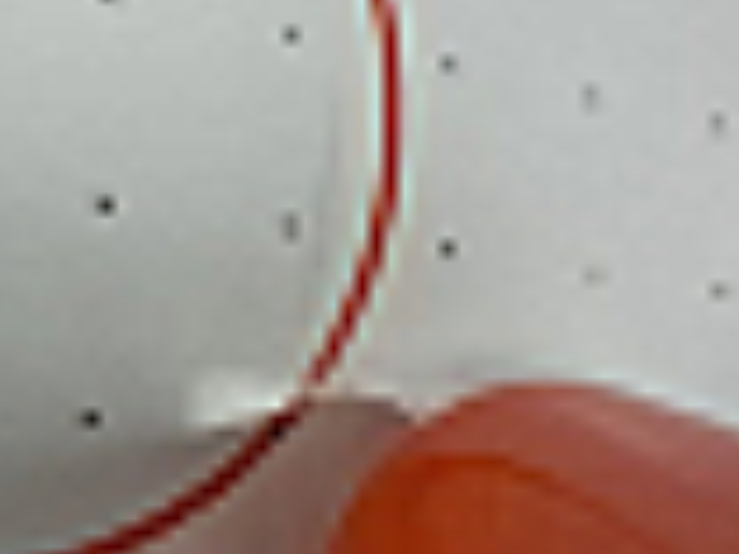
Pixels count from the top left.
How far away does the point at 433,49 sit from the point where this was shot? Give it in centimetres.
18.0 centimeters.
Camera-to-point at 248,262 range? Give it in centimetres.
16.0 centimeters.
does the point at 433,92 sit closer to the lens than the point at 206,348 does
Write 1 for yes and 0 for no.
0
Estimate the camera's range to the point at 376,106. Give it in centimetres.
17.3 centimeters.
distance from camera to the point at 419,191? Give it in centimetres.
17.6 centimeters.
Tell me the distance between the camera and the point at 234,149. Give it in centimetres.
16.0 centimeters.
